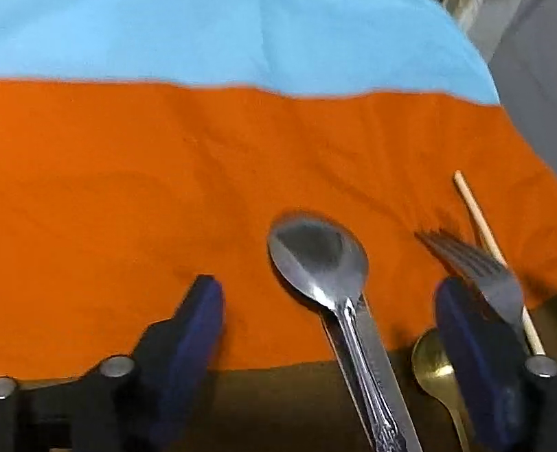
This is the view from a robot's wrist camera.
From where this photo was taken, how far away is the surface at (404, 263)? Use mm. 181 millimeters
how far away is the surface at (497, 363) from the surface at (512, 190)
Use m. 0.179 meters
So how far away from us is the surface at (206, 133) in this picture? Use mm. 200 millimeters
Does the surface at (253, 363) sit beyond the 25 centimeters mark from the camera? No
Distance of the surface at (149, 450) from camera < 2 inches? No
